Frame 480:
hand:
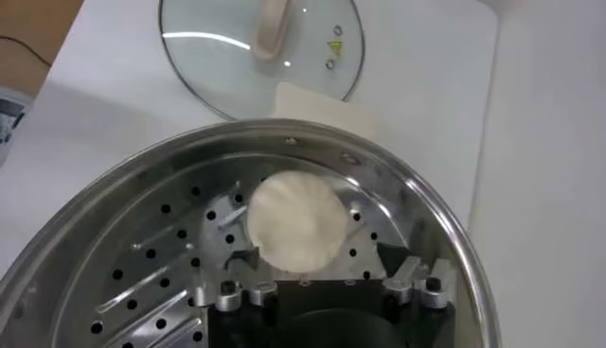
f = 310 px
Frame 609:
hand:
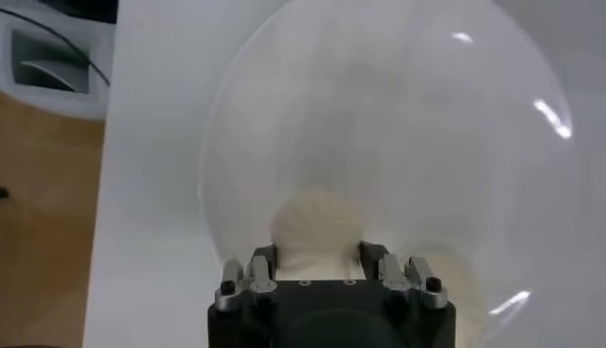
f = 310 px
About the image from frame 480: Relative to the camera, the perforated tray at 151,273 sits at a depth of 22.4 centimeters.
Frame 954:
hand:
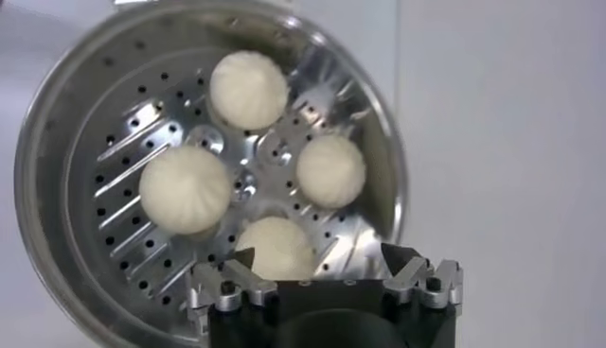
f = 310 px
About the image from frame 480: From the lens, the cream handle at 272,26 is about 37.9 centimeters away.
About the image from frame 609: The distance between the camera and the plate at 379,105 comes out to 26.3 centimeters.
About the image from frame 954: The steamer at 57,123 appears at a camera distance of 21.8 centimeters.
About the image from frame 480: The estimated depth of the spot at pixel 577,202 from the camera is 35.6 centimeters.
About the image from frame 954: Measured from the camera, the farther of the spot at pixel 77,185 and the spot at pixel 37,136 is the spot at pixel 77,185.
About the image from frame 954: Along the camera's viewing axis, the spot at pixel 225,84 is 28.6 centimeters out.
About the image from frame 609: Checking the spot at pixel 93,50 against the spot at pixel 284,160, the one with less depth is the spot at pixel 284,160.
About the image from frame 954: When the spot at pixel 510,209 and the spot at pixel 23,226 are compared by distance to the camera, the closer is the spot at pixel 23,226.
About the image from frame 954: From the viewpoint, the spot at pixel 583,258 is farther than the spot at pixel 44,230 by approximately 21.8 centimeters.
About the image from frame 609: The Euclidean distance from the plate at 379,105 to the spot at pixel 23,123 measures 116.0 centimeters.
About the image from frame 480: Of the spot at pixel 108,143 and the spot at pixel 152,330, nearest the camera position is the spot at pixel 152,330.
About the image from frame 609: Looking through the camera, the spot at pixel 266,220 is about 25.8 centimeters away.
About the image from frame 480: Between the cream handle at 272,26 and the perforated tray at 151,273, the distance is 30.6 centimeters.
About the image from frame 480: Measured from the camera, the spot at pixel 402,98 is 47.5 centimeters away.
